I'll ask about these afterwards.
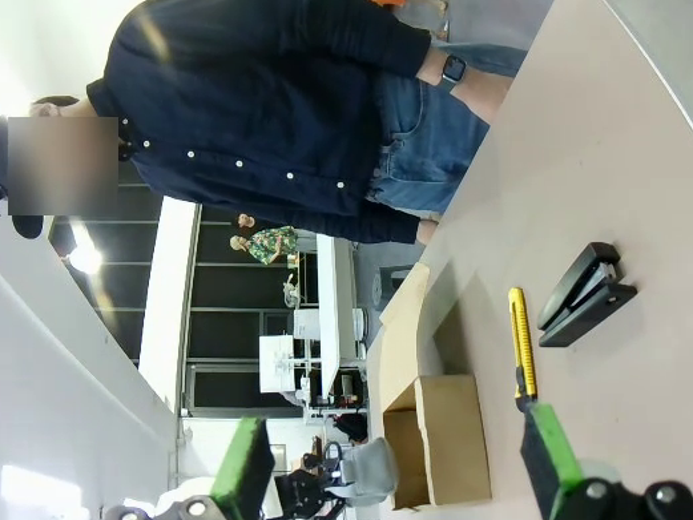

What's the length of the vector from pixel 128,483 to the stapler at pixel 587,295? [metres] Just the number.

4.55

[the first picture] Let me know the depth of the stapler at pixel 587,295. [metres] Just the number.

0.38

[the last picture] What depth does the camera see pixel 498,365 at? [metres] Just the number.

0.59

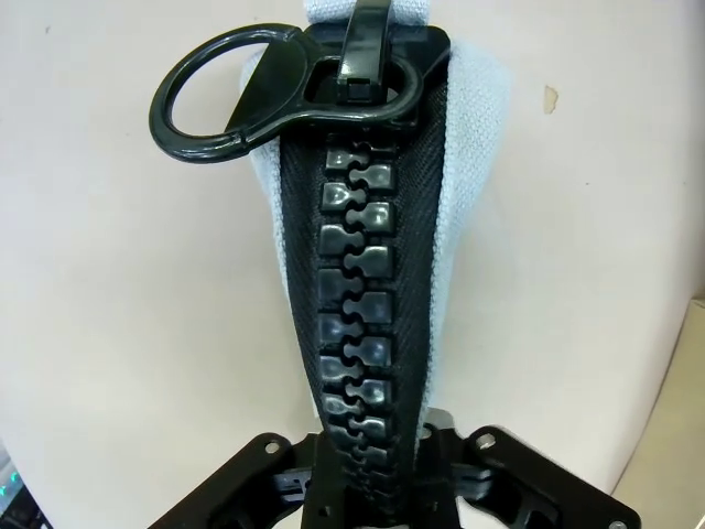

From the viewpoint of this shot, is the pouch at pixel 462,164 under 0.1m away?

yes

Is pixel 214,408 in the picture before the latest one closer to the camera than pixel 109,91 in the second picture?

no

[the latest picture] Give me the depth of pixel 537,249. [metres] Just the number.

0.18

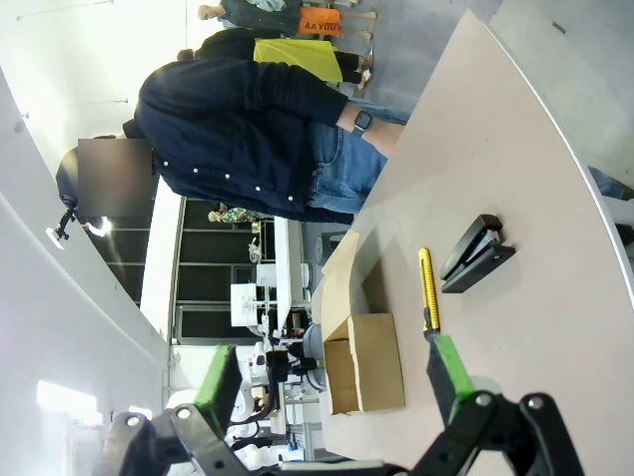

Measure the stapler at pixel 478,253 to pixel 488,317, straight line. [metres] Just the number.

0.08

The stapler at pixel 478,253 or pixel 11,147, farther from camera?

pixel 11,147

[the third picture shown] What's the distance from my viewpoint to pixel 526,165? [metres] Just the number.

0.34

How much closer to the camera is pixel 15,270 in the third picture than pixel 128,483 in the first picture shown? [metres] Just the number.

1.98

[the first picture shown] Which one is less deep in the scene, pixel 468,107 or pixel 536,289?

pixel 536,289

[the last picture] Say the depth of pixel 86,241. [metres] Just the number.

2.88

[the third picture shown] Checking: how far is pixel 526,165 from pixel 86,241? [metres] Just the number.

3.48

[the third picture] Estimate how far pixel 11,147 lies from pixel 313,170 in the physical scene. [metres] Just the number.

2.28

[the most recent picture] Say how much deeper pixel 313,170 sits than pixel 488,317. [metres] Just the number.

0.49

